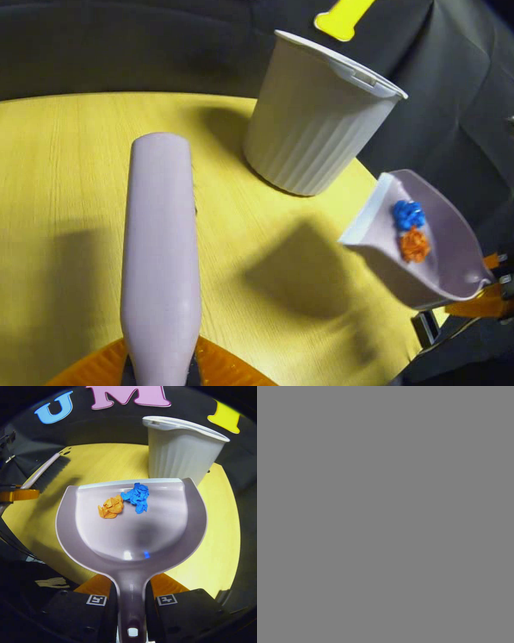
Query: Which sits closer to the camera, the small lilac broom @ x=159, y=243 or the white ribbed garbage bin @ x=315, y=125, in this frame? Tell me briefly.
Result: Closer: the small lilac broom
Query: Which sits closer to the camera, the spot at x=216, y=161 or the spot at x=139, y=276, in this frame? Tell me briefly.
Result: Closer: the spot at x=139, y=276
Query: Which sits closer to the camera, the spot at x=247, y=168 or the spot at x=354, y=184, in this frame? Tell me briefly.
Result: Closer: the spot at x=247, y=168
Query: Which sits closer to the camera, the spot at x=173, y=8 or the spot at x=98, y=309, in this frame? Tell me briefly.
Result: Closer: the spot at x=98, y=309
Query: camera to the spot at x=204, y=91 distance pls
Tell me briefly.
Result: Looks like 59.0cm.
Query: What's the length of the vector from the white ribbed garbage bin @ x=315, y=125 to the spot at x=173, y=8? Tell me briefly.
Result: Estimated: 31.7cm.
